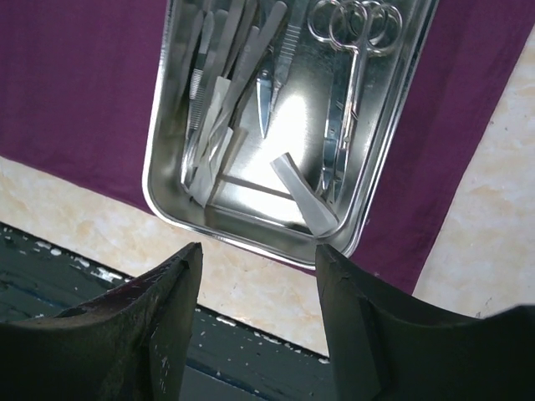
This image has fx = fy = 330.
Please estimate the fingertips' distance from the cloth near (78, 64).

9.8 in

Right or left: which way to slide the gripper toward the scissors near (363, 43)?

right

How far ahead of the fingertips, in the direction they point, is the scissors near (363, 43)?

5.9 in

aligned with the shiny steel tray near (252, 213) within 2 in? (yes/no)

no

tcp to the shiny steel tray near (252, 213) along the approach axis, how far

3.5 in

